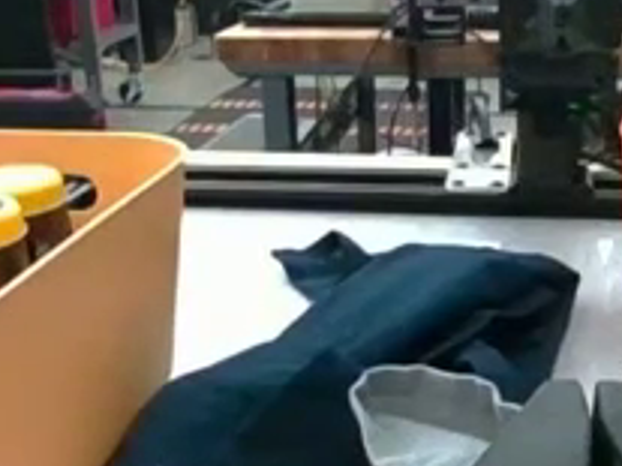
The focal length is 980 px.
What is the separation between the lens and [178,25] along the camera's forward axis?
5.592 meters

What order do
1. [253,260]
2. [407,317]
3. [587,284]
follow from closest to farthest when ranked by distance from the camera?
[407,317] < [587,284] < [253,260]

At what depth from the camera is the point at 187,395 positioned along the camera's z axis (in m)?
0.463

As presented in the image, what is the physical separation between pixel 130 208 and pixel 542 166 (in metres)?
0.405

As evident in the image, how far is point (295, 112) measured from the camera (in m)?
1.978

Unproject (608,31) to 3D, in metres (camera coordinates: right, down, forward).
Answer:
(0.168, -0.115, 0.535)

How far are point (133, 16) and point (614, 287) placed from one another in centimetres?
481.1

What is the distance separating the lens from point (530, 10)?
54.0 cm

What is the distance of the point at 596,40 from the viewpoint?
0.534 metres

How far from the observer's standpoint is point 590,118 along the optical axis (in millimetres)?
727

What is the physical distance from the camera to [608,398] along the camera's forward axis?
0.095m

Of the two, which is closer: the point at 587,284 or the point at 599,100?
the point at 587,284

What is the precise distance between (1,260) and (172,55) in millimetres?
5284

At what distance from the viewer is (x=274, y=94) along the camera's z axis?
1927 mm

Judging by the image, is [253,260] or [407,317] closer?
[407,317]

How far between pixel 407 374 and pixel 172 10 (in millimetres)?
5360

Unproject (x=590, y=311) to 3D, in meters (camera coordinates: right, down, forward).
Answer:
(0.167, 0.047, 0.566)

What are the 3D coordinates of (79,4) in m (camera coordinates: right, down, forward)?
(-1.013, -1.031, 4.721)

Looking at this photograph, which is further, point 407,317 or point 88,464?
point 407,317

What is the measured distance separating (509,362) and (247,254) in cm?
28.0

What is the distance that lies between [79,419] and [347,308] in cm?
17.5

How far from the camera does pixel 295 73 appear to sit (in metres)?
1.869

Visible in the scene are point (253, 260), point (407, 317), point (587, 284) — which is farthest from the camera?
point (253, 260)
